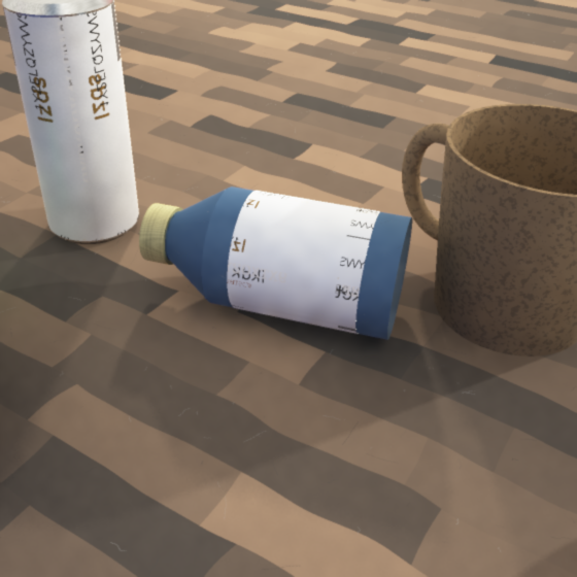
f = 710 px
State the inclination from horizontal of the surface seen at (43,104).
90 degrees
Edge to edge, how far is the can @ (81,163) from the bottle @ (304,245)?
37 millimeters
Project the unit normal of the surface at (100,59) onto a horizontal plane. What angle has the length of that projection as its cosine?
0 degrees
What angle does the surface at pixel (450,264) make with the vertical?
5 degrees
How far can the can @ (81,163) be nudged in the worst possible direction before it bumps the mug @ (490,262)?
152 millimeters
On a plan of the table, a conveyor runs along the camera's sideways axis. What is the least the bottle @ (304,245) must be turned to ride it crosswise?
75 degrees
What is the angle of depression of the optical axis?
37 degrees
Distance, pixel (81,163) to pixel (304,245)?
137 millimeters
